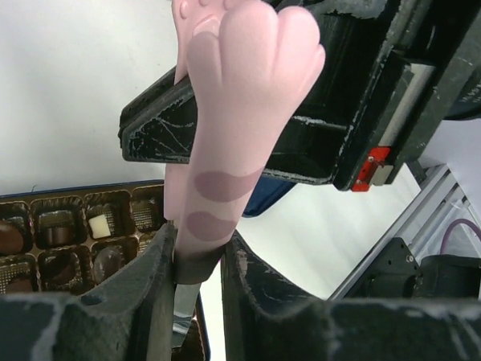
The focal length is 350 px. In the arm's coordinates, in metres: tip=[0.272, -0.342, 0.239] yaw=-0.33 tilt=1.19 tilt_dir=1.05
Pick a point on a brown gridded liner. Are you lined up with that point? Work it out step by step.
Brown gridded liner: pixel (38, 211)
Spot straight below the gripper: (115, 258)
Error right in the image ≈ -0.067 m
Error up in the image ≈ 0.038 m
Image right, in the arm's axes = (cos(yaw), sin(yaw)) = (cos(-0.33), sin(-0.33)) = (0.946, -0.324)
Image up, in the arm's axes = (-sin(yaw), cos(yaw)) = (0.324, 0.946)
Move = error right × image right + error up × image up = -0.067 × (0.946, -0.324) + 0.038 × (0.324, 0.946) = (-0.051, 0.058) m
Goal = tip + move = (0.272, -0.342) + (-0.051, 0.058) = (0.221, -0.284) m
Distance to move = √((-0.051)² + 0.058²) = 0.077 m
Lined up (within 0.02 m)? 0.077 ≥ 0.02, so no
